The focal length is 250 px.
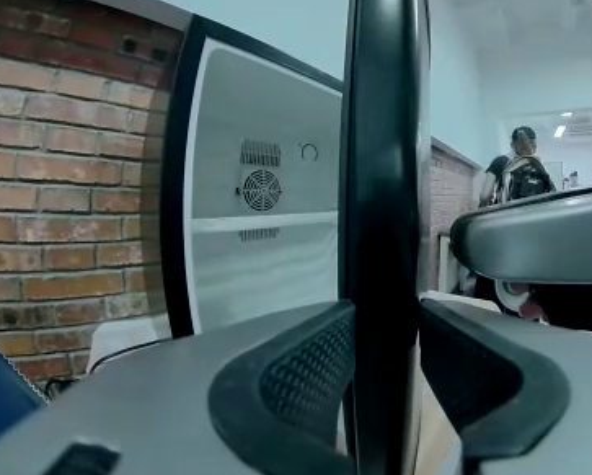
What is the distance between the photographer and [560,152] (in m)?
2.468

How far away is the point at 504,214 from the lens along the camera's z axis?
0.067m

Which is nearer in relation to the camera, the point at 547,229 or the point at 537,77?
the point at 547,229

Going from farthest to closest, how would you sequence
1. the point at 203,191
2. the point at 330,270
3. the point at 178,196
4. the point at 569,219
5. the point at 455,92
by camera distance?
the point at 455,92, the point at 330,270, the point at 203,191, the point at 178,196, the point at 569,219

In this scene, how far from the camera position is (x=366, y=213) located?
108mm

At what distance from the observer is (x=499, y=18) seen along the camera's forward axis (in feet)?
4.377

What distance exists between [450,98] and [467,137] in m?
0.578

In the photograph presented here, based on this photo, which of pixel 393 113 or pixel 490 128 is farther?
pixel 490 128

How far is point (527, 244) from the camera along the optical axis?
0.197 ft

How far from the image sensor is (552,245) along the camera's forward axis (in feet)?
0.177

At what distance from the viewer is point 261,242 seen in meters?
0.543

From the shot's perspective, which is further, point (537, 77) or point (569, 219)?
point (537, 77)

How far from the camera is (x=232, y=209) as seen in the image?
0.492 metres

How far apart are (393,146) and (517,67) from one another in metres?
3.543

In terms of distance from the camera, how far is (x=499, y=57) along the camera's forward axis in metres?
1.797

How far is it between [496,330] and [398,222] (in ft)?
0.194

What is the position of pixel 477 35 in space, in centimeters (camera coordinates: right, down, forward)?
(198.5, -235.8, 171.6)

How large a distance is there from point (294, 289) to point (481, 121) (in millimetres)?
3117

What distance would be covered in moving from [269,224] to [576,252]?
20.36 inches

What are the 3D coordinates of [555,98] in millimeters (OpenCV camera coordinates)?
(2861, -1473, 1460)

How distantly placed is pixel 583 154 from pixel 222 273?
5.253 meters

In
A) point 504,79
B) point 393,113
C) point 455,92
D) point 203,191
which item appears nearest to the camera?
point 393,113

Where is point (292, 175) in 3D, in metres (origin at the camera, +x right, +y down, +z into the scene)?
(-0.011, -0.136, 0.553)
